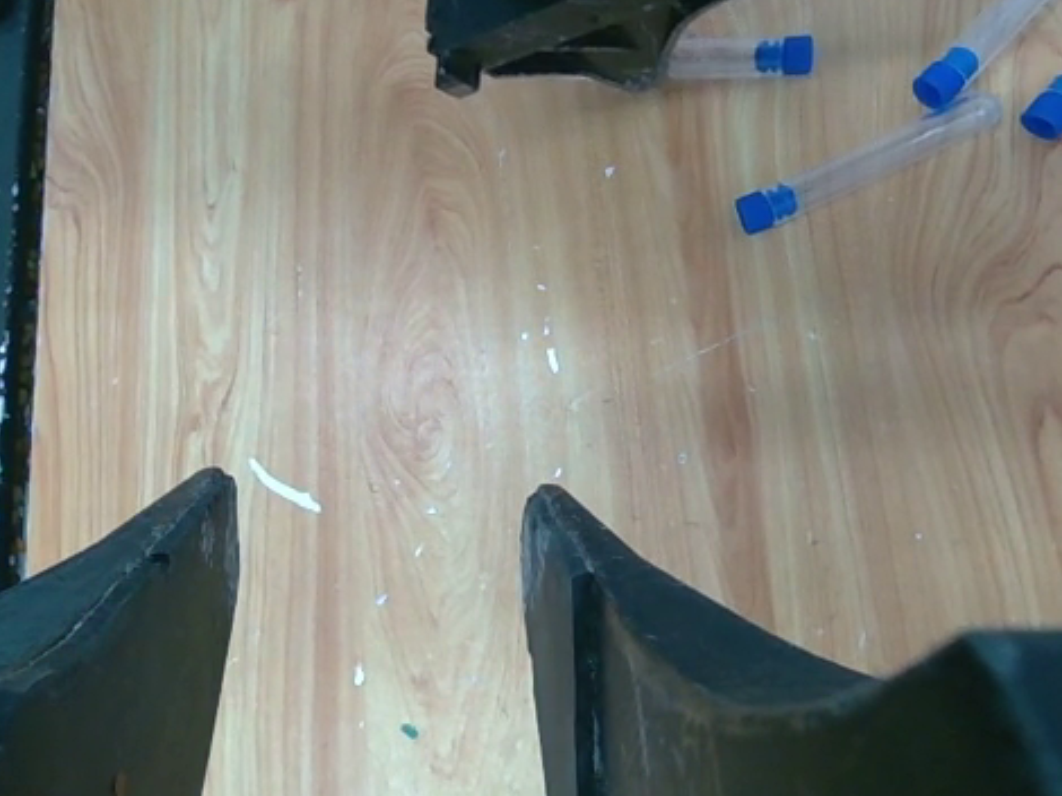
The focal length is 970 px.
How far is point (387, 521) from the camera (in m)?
0.34
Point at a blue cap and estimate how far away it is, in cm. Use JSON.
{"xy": [1054, 109], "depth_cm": 29.2}
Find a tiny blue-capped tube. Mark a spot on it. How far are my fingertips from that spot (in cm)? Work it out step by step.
Where the fingertips would meet: pixel (376, 499), depth ~ 14.9 cm
Tiny blue-capped tube: pixel (787, 200), depth ~ 31.2 cm
Forward = object depth - fingertip depth = 31.2 - 14.9 = 16.3 cm
Right of the fingertips ~ 12.6 cm
Down from the fingertips ~ -7.6 cm
Straight-line distance = sqrt(forward**2 + right**2 + down**2) = sqrt(16.3**2 + 12.6**2 + (-7.6)**2) = 22.0 cm
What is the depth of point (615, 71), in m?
0.32
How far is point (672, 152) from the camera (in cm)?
33.5
